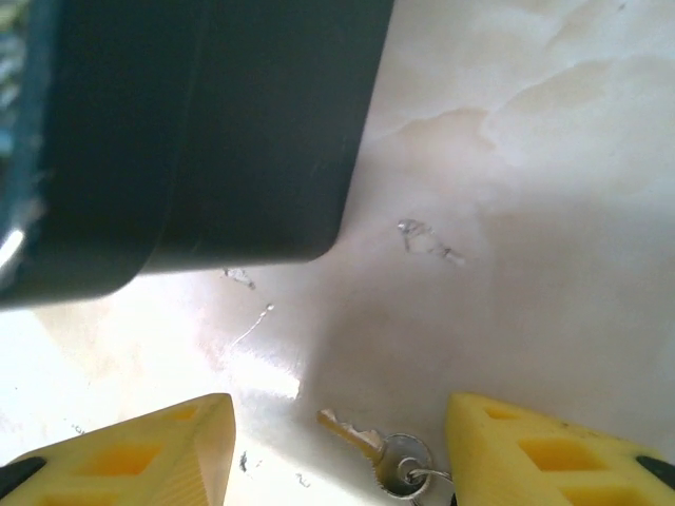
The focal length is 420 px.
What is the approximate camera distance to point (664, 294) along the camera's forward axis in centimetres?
7.8

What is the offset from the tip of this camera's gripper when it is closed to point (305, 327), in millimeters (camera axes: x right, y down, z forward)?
(-9, -17, 13)

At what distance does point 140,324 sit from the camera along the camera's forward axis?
0.13m

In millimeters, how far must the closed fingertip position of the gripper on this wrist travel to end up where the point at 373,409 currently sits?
11

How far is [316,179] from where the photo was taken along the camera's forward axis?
8.4 cm

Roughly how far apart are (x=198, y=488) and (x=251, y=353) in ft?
0.14

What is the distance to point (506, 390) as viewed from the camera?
8.9 cm

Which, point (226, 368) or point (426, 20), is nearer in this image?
point (426, 20)

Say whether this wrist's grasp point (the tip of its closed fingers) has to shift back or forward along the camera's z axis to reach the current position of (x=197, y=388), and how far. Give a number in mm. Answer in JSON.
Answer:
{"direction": "forward", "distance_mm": 27}

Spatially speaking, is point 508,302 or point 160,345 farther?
point 160,345

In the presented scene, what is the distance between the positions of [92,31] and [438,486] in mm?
104

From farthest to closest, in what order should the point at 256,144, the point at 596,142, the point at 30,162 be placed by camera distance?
1. the point at 596,142
2. the point at 256,144
3. the point at 30,162

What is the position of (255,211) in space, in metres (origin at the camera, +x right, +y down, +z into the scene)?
(-0.013, -0.007, 0.067)

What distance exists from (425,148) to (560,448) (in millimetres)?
65

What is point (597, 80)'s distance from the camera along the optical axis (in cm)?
8.1

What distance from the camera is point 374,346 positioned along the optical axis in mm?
100

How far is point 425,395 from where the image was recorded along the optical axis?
0.10 m

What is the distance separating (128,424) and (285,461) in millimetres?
48

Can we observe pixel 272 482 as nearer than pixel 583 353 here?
No

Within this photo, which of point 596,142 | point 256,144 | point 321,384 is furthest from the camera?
point 321,384

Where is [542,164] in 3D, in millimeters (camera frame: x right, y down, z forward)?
(42, -19, 85)

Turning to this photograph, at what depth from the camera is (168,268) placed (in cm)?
5.7

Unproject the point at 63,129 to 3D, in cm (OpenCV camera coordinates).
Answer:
(-2.3, -1.1, 3.5)

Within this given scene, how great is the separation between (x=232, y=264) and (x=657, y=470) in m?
0.07

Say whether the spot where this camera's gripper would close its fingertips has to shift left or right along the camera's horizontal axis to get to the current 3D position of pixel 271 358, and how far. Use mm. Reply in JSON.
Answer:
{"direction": "left", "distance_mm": 18}

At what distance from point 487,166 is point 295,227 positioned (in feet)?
0.14

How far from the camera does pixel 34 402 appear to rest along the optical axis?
0.15 m
